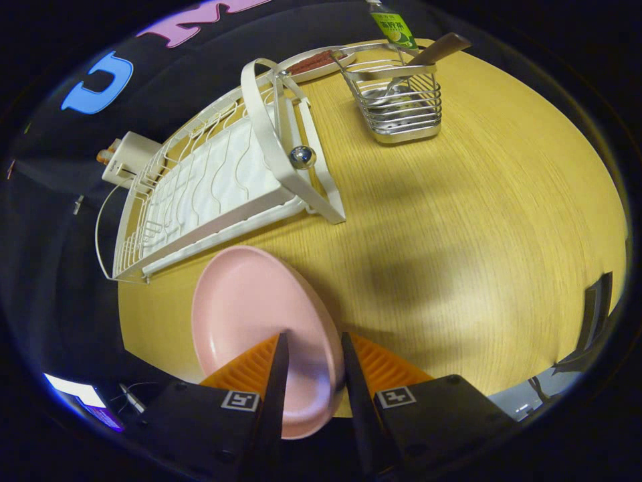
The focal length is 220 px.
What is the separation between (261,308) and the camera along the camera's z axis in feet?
0.580

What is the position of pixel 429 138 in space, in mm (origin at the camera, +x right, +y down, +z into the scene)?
(105, -115, 171)

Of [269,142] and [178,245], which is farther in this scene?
[178,245]

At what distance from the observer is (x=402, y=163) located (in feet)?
0.586

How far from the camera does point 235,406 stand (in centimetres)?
5.3

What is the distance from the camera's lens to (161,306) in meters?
0.285

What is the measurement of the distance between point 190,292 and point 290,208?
0.667 feet

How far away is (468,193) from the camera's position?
0.146m

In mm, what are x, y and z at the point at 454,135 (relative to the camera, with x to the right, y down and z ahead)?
(130, -119, 160)

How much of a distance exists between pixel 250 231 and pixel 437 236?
0.183 meters

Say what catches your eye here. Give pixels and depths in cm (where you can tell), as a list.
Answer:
- spoon (439, 48)
- wire basket (405, 107)
- white box (128, 157)
- wooden table (482, 221): 13.6 cm
- empty white dish rack (208, 187): 28.7 cm
- green label (392, 27)

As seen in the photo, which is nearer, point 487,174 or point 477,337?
point 477,337

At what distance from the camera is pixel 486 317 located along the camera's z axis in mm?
116

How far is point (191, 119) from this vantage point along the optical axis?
19.89 inches

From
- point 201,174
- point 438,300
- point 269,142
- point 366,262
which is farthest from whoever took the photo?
point 201,174

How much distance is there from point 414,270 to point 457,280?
0.035m

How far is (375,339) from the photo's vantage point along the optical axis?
0.483ft

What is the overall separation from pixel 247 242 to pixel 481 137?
0.277m
